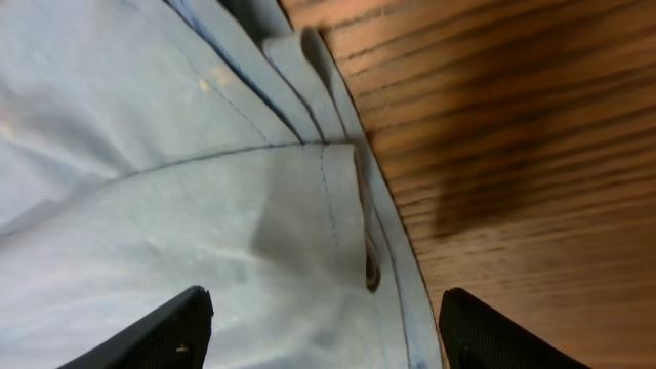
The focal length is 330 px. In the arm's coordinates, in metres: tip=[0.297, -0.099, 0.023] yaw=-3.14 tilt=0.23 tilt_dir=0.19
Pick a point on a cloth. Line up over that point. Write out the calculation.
Cloth: pixel (110, 70)
Where the gripper would land: (342, 246)
Gap right in the picture ~ -0.081 m
Gap up in the picture ~ 0.057 m
Picture right, in the arm's axes = (cos(yaw), sin(yaw)) = (cos(-3.14), sin(-3.14)) = (-1.000, -0.002)
Picture up, in the arm's axes = (-sin(yaw), cos(yaw)) = (0.002, -1.000)
Move = gap right * picture right + gap up * picture up = -0.081 * (-1.000, -0.002) + 0.057 * (0.002, -1.000) = (0.081, -0.057) m
New position = tip + move = (0.297, -0.099) + (0.081, -0.057) = (0.378, -0.156) m
Distance to move = sqrt(0.081**2 + (-0.057)**2) = 0.099 m
Lined up before the move (within 0.02 m)? 0.099 >= 0.02, so no
